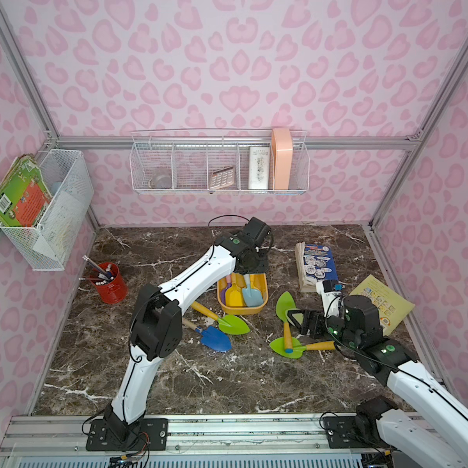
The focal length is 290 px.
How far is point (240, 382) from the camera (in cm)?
83.3
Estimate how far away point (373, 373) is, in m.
0.572
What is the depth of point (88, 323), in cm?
95.8
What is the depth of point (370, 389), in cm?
82.2
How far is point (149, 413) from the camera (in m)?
0.789
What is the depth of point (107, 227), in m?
1.247
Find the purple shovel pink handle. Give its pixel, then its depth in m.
(223, 293), 1.006 m
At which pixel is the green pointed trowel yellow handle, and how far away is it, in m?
(229, 323), 0.946 m
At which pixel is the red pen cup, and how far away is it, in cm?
(105, 276), 97.0 cm
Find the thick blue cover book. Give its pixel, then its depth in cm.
(316, 263), 107.2 cm
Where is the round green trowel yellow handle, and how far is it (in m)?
(278, 344), 0.894 m
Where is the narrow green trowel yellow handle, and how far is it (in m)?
(286, 302), 0.987 m
